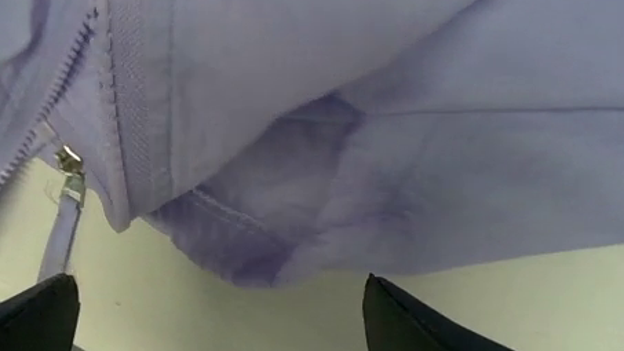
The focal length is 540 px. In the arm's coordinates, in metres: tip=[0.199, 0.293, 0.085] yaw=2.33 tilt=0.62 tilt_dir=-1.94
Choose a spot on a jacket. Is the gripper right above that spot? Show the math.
Jacket: at (387, 83)
Spot straight below the gripper: (279, 217)
Offset right in the image ≈ 0.036 m
Offset up in the image ≈ 0.053 m
Image right, in the arm's axes = (cos(yaw), sin(yaw)) = (cos(2.33), sin(2.33)) = (-0.688, 0.725)
Image up, in the arm's axes = (-sin(yaw), cos(yaw)) = (-0.725, -0.688)
Move = offset right · image right + offset up · image up = 0.036 · (-0.688, 0.725) + 0.053 · (-0.725, -0.688) = (-0.063, -0.010) m
Goal = tip + move = (0.199, 0.293) + (-0.063, -0.010) = (0.136, 0.283) m
Length of the move = √((-0.063)² + (-0.010)²) = 0.064 m
Lined up (within 0.02 m)? 0.064 ≥ 0.02, so no
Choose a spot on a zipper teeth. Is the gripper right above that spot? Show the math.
Zipper teeth: at (72, 62)
Spot straight below the gripper: (279, 217)
Offset right in the image ≈ -0.082 m
Offset up in the image ≈ 0.057 m
Image right, in the arm's axes = (cos(yaw), sin(yaw)) = (cos(2.33), sin(2.33)) = (-0.688, 0.725)
Image up, in the arm's axes = (-sin(yaw), cos(yaw)) = (-0.725, -0.688)
Move = offset right · image right + offset up · image up = -0.082 · (-0.688, 0.725) + 0.057 · (-0.725, -0.688) = (0.015, -0.099) m
Goal = tip + move = (0.199, 0.293) + (0.015, -0.099) = (0.214, 0.194) m
Length of the move = √(0.015² + (-0.099)²) = 0.100 m
Lined up (within 0.02 m)? 0.100 ≥ 0.02, so no
